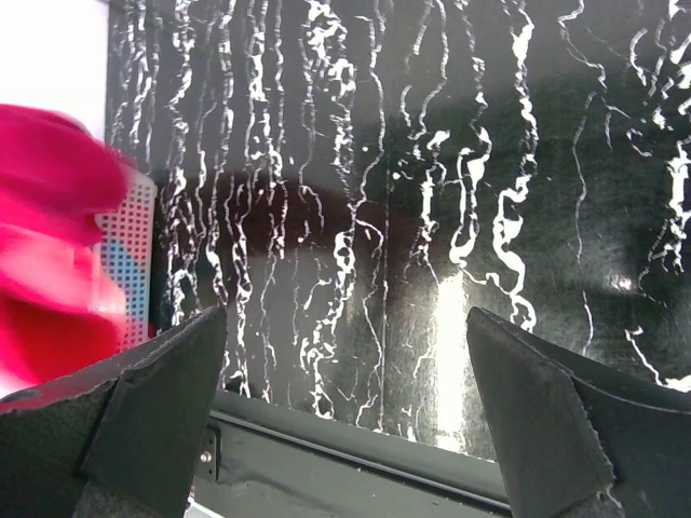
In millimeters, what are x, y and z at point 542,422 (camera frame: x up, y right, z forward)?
(-36, 43, 94)

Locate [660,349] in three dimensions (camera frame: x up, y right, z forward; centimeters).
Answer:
(-6.1, 22.0, 29.6)

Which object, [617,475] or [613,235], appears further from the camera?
[613,235]

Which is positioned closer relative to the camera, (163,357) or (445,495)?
(163,357)

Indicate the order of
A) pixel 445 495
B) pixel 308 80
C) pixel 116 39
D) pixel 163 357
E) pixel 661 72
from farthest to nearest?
pixel 116 39 > pixel 308 80 > pixel 445 495 > pixel 661 72 > pixel 163 357

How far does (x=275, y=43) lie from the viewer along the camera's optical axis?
0.52 metres

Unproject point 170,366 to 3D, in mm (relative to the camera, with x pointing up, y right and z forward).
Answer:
(-25, -45, 104)

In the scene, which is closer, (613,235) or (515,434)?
(515,434)

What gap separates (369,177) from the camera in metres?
0.44

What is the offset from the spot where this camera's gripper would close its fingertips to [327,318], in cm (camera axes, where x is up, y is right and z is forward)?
(-4.1, -2.2, 31.4)

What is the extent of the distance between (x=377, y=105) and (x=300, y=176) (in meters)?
0.12

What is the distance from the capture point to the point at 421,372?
0.40 metres

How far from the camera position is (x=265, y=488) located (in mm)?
507

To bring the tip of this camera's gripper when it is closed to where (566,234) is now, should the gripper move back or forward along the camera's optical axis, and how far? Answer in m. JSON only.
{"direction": "forward", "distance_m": 0.182}

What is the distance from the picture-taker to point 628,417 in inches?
2.54

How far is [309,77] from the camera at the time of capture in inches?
19.14

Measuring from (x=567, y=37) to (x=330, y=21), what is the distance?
0.26 m

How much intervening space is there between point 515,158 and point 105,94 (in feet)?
2.43

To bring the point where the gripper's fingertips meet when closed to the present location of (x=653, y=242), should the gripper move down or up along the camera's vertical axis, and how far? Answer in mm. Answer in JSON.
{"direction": "up", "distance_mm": 35}

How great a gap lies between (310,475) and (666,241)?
407mm

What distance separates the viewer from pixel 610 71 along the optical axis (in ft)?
1.04

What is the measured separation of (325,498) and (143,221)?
1.514 ft

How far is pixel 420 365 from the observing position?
400 mm

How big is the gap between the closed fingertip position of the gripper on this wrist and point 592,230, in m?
0.26

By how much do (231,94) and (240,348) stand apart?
0.34m

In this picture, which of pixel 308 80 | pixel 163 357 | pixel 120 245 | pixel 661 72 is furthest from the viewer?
pixel 120 245

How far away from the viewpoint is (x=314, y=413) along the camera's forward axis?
47.0 cm
